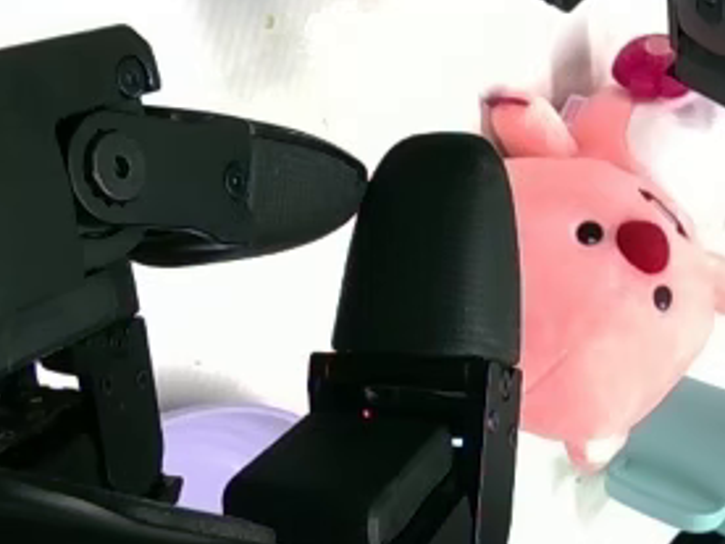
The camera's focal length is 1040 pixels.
Hey, which is nearer the camera, pixel (721,442) or pixel (573,427)? -> Pixel (573,427)
What is the distance between the camera and pixel (9,177) in mm? -> 87 mm
Work out which of pixel (127,48) and pixel (384,64) is closer to the camera. -> Pixel (127,48)
I'd like the distance from the camera to pixel (694,158). Use mm. -> 439 mm
